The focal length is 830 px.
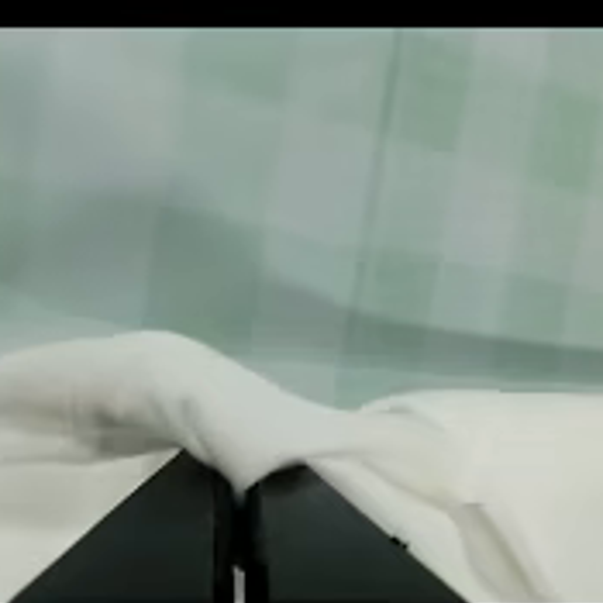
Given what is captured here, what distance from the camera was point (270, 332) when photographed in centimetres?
28.1

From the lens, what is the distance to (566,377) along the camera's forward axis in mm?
372

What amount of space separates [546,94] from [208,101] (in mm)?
156

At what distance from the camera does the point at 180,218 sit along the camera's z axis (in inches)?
10.18

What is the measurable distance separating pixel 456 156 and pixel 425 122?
0.02m

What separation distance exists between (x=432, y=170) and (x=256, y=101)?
0.08m

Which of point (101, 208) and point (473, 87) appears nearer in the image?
point (101, 208)

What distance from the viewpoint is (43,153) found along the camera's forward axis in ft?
0.76

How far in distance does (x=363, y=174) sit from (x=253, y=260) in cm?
5.4

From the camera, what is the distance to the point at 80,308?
0.24m

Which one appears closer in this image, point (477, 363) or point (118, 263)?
point (118, 263)

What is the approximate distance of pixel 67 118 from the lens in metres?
0.23

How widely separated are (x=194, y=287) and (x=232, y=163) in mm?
42

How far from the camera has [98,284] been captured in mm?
245

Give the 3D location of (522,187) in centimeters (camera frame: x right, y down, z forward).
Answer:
(8.9, -4.6, 34.4)

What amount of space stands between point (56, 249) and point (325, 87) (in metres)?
0.11

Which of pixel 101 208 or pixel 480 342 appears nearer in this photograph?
pixel 101 208

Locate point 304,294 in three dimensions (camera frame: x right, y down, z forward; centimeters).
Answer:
(0.1, -0.2, 28.8)

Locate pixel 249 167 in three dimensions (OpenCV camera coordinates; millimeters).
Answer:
(-17, -44, 271)

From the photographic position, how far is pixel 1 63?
22.4 cm

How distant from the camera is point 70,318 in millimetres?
241
